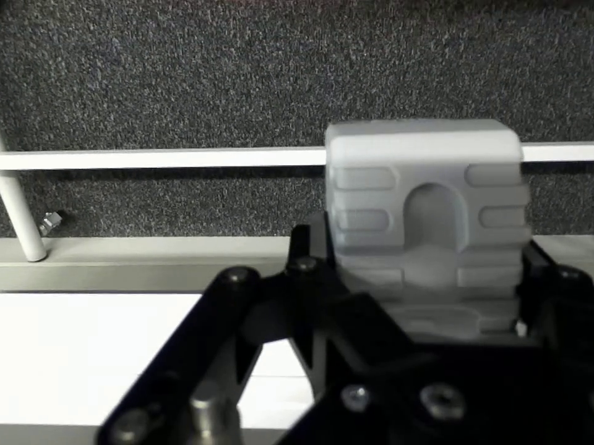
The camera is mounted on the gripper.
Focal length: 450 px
From where the picture was taken, the dark carpet seen at x=157, y=93 is about 87.8cm away.
In the comparison between the surface at x=458, y=158 and the surface at x=21, y=191, the closer to the camera is the surface at x=458, y=158.
The surface at x=322, y=131 is at a depth of 89.1cm.
The camera is separated from the surface at x=562, y=188 by 92.0cm.
From the viewpoint of this photo, the surface at x=484, y=212 is 13.5cm away.
Along the camera's viewing axis, the surface at x=156, y=156 is 72.0cm out.
A straight line from the dark carpet seen at x=157, y=93 to the surface at x=458, y=158 would be 84.0cm long.
From the look of it, the surface at x=172, y=269 is 94.4cm from the camera.
